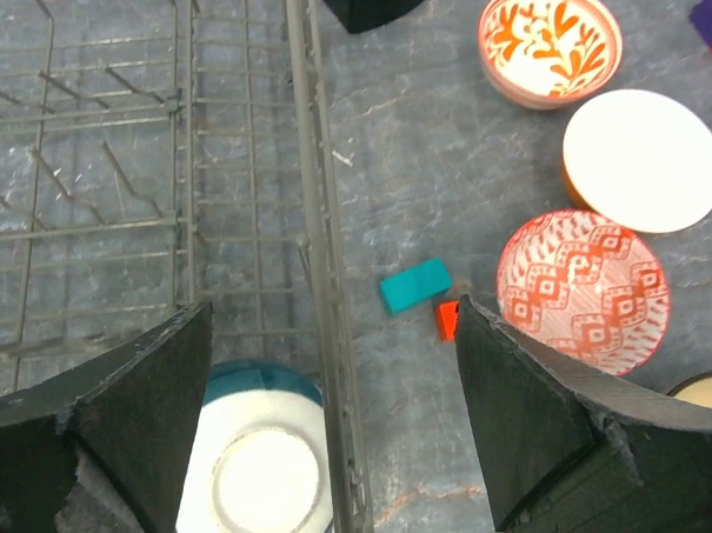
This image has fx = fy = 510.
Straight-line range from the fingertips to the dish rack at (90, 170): 36.5 centimeters.
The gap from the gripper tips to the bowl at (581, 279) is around 30.4 centimeters.
